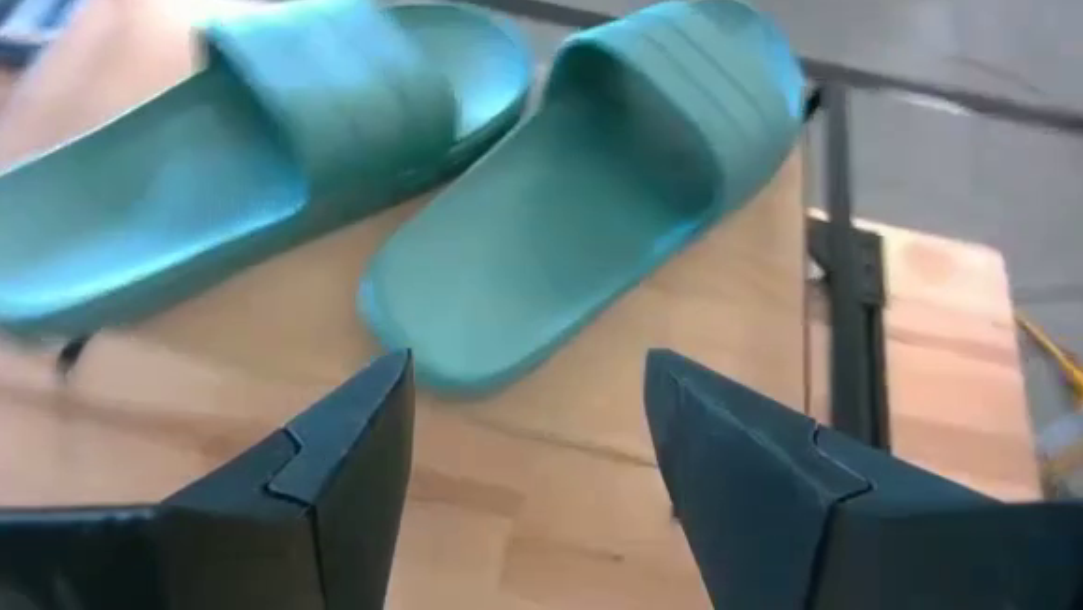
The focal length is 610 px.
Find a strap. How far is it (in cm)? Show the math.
Position in the image: (350, 92)
Edges: (275, 6), (414, 180)
Span in the image = sqrt((414 - 275)^2 + (180 - 6)^2) = 223 px
Real span: about 9.6 cm
Distance from the camera = focal length * real span / span in the image = 610 * 9.6 / 223 = 26.3 cm
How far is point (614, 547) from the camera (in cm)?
35.6
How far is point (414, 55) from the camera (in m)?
0.274
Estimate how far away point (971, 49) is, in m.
1.571
